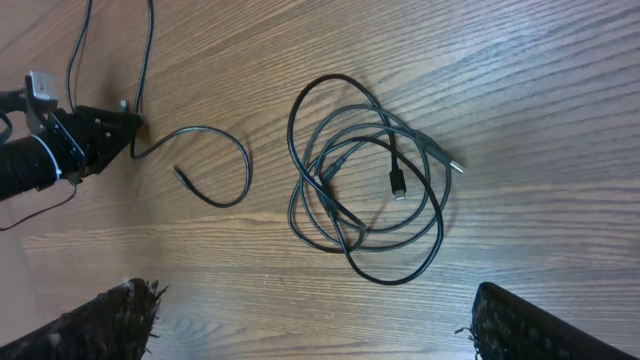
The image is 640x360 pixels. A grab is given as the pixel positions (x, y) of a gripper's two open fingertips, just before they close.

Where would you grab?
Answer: [[381, 176], [414, 169]]

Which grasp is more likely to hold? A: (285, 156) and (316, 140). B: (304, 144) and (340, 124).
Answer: A

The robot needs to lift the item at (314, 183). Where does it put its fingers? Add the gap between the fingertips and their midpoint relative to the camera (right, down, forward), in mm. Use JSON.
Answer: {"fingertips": [[286, 162], [319, 145]], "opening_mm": 47, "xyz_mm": [-16, -27, 356]}

